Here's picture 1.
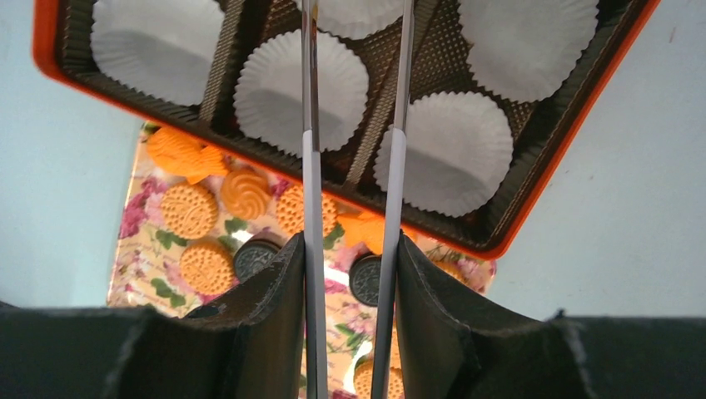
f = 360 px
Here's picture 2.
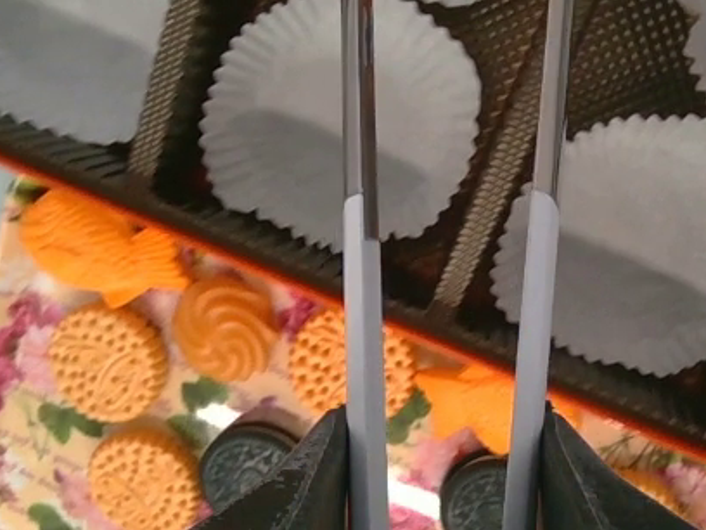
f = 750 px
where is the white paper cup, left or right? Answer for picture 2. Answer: right
